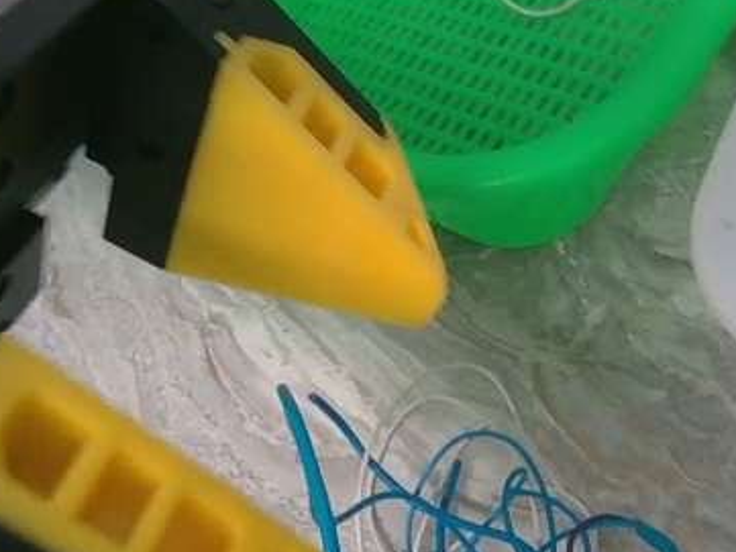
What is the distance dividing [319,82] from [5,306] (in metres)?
0.074

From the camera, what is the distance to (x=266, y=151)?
149 mm

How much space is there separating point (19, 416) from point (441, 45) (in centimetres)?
30.4

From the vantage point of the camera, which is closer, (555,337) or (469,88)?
(555,337)

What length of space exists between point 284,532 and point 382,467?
18.0 centimetres

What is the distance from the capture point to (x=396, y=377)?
0.298 metres

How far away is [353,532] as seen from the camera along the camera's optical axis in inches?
10.78

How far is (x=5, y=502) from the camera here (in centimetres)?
8.4

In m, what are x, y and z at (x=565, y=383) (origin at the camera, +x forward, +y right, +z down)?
(0.278, 0.068, 0.038)

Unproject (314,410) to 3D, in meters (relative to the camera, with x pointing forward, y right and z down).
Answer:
(0.301, -0.020, 0.052)

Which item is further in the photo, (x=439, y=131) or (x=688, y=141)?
(x=439, y=131)

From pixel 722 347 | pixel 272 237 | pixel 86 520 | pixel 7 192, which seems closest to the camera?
pixel 86 520

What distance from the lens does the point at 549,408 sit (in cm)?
27.5

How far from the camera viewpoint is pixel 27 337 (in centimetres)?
36.2

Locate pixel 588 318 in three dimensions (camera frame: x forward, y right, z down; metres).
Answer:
(0.287, 0.078, 0.016)

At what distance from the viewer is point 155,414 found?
321mm

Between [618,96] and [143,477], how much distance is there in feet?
0.533

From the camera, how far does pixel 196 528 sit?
99mm

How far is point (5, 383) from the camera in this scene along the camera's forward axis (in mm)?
90

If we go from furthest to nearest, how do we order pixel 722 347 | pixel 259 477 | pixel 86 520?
1. pixel 259 477
2. pixel 722 347
3. pixel 86 520

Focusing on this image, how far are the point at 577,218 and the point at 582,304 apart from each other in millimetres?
31

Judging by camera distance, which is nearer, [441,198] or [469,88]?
[441,198]
